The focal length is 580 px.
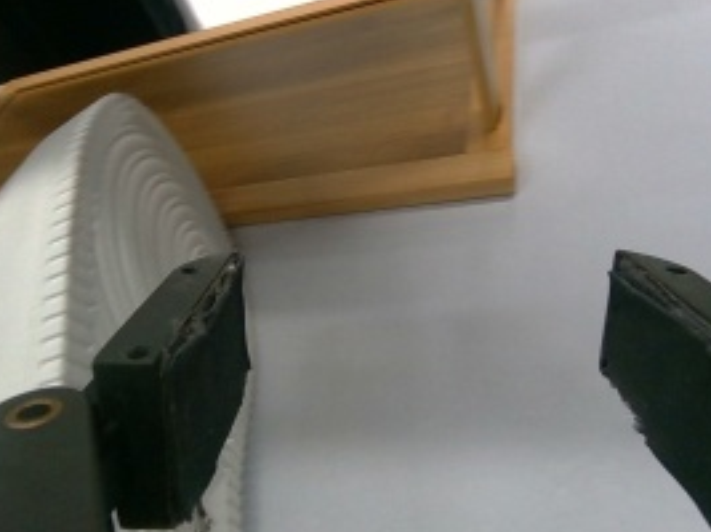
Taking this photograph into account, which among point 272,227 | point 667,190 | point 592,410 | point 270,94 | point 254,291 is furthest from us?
point 270,94

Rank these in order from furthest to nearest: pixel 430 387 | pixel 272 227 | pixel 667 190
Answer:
1. pixel 272 227
2. pixel 667 190
3. pixel 430 387

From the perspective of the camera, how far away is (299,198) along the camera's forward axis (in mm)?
277

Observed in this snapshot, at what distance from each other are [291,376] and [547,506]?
10.2cm

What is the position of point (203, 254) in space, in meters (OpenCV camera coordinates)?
(-0.055, -0.005, 0.214)

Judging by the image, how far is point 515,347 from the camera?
19.8 cm

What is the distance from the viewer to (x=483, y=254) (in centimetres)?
22.9

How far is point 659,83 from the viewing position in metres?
0.260

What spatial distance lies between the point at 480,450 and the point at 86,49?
6.375 ft

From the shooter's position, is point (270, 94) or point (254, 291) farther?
point (270, 94)

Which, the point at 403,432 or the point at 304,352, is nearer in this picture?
the point at 403,432

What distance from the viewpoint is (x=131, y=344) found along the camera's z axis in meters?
0.073

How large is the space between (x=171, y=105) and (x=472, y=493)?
33.9 centimetres

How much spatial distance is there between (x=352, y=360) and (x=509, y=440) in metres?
0.065

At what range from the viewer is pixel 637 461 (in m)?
0.162

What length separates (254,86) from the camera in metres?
0.383

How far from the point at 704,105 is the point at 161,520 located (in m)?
0.264

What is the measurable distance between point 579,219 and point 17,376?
0.632 feet

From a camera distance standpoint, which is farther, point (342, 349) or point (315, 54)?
point (315, 54)

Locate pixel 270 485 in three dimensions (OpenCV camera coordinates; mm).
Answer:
(-28, 74, 196)

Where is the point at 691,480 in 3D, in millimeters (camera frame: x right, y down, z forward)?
(45, 29, 76)

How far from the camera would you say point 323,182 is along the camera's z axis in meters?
0.277

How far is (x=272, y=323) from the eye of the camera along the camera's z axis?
24.4 cm
